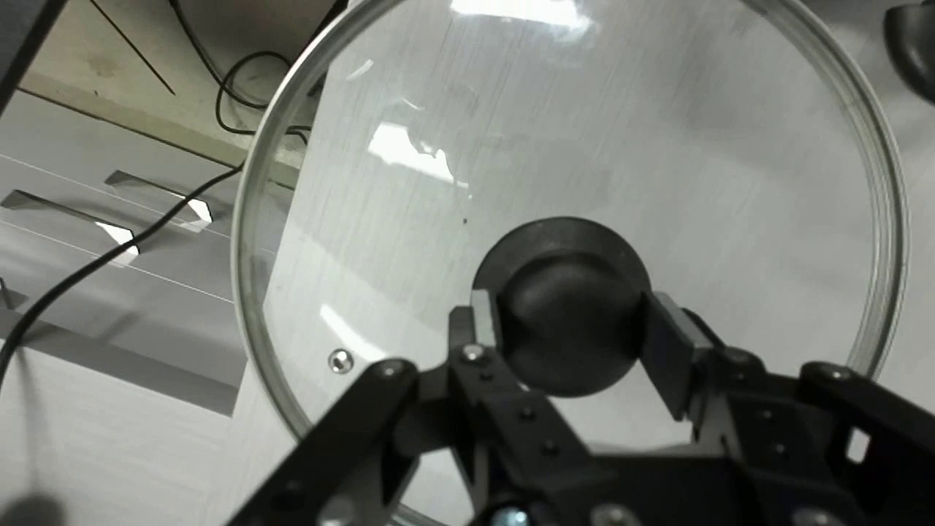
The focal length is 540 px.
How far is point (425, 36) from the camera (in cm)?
35.3
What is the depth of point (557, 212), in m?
0.385
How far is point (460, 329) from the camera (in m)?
0.145
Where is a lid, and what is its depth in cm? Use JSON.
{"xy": [670, 119], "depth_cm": 35.9}
